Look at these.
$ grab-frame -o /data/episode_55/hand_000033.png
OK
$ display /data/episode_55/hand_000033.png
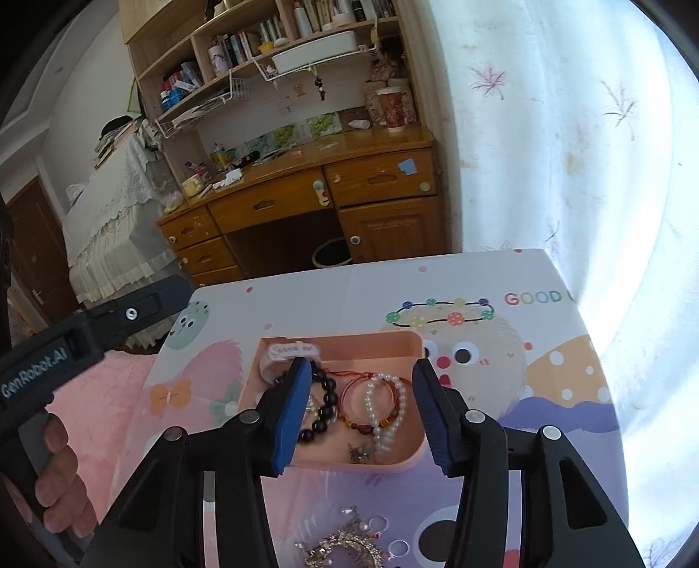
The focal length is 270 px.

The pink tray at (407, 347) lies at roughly 272 mm from the camera.
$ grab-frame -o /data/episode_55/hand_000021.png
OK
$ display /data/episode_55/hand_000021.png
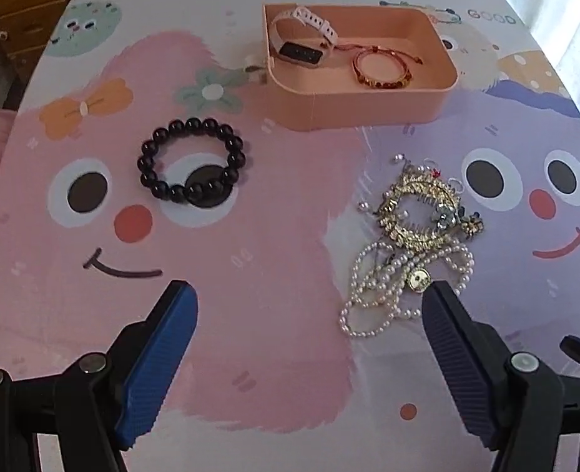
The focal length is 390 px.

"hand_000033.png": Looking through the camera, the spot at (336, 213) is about 896 mm away.
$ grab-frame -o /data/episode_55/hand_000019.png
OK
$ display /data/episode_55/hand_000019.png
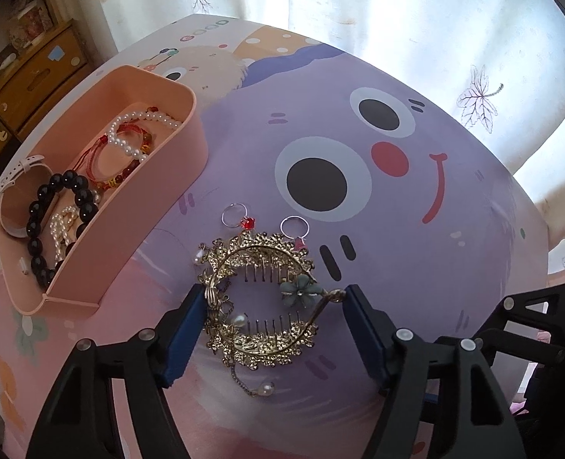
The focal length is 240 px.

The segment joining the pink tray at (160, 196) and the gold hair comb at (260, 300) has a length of 84 mm.
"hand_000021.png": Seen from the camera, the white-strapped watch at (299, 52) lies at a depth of 363 mm.
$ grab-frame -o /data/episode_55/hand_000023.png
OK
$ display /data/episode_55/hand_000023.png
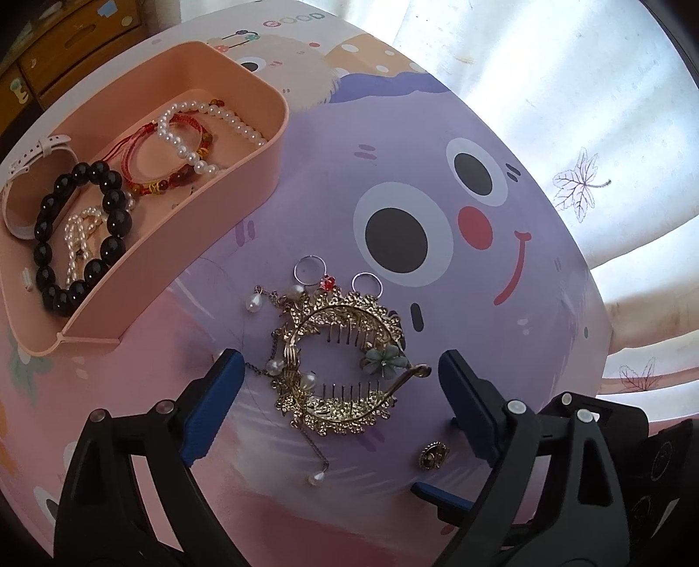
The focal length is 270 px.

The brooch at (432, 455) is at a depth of 126 mm.
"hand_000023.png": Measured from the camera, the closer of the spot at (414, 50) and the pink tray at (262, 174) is the pink tray at (262, 174).
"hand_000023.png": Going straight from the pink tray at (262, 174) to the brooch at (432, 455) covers 179 mm.
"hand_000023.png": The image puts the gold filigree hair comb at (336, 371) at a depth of 130 mm.
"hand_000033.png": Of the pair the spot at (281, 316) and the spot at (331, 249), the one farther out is the spot at (331, 249).
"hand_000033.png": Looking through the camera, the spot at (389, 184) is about 780 mm away.
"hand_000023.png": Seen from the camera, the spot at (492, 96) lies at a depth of 201 mm.
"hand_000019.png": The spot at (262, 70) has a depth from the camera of 195 mm.
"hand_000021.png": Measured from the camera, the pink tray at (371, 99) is 304 mm away.
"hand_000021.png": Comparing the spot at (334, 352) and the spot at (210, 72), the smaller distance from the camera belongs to the spot at (334, 352).
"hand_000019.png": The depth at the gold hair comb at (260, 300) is 125 mm.
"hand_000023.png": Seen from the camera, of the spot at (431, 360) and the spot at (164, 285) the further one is the spot at (431, 360).
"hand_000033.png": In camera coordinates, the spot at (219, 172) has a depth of 1211 mm.
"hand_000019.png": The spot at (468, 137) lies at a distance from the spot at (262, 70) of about 239 mm.
